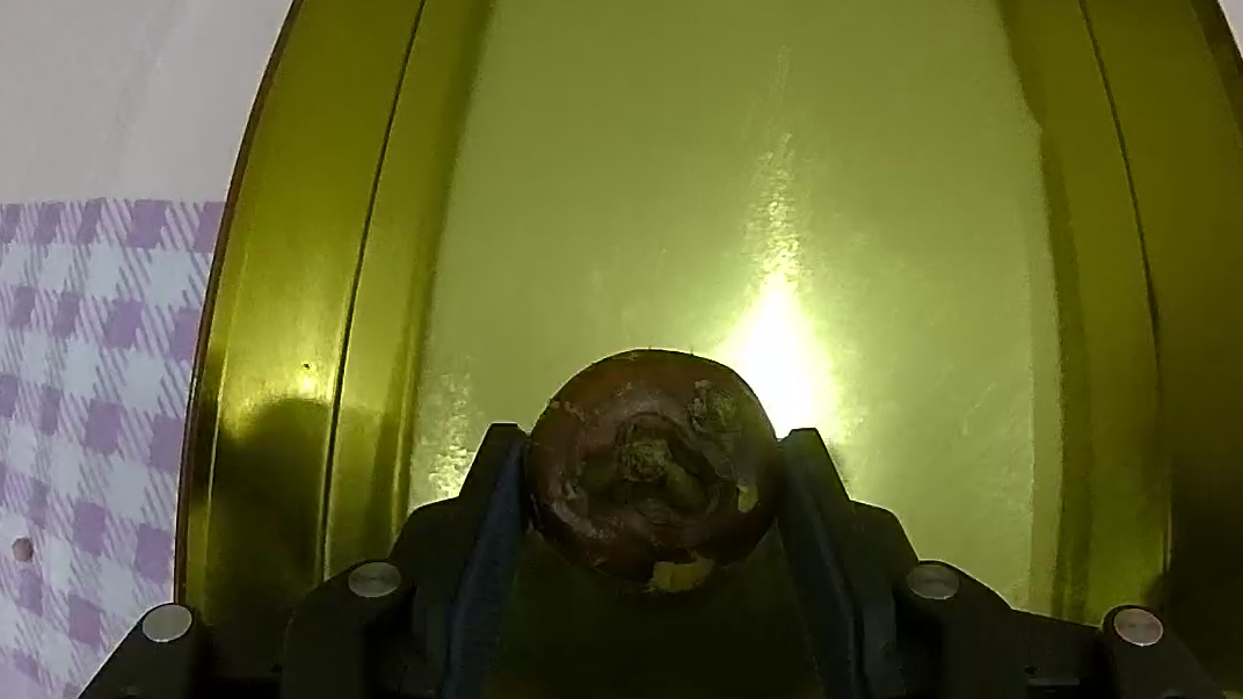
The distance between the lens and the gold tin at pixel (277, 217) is 10.8 centimetres.
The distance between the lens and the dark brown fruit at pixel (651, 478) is 10.2 centimetres.
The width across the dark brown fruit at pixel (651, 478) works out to 3.9 centimetres.
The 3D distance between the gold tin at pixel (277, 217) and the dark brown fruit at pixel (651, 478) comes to 7.4 centimetres.
